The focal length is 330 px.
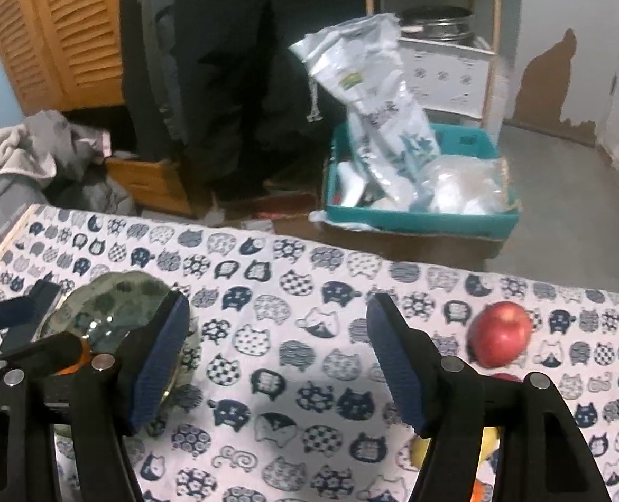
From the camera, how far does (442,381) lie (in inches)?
2.92

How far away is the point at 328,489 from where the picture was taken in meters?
0.259

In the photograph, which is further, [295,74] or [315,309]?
[295,74]

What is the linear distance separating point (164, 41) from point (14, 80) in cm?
87.0

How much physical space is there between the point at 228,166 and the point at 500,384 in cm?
63.7

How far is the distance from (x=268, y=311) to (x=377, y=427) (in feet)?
0.592

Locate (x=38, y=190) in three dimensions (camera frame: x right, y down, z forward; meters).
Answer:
(-0.625, -0.125, 0.554)

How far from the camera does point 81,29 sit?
52.6 cm

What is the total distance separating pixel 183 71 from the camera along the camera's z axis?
0.476 metres

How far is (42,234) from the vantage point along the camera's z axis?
1.605ft

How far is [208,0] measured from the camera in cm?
39.9

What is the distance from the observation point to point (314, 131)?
1.986 ft

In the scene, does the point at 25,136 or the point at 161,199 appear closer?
the point at 25,136

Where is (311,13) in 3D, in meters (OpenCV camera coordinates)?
(0.014, -0.414, 0.464)

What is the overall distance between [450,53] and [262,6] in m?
0.392

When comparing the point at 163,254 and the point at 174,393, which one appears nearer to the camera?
the point at 174,393

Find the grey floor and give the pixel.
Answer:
[571,202]

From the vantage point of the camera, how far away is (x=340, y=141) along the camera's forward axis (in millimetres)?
623
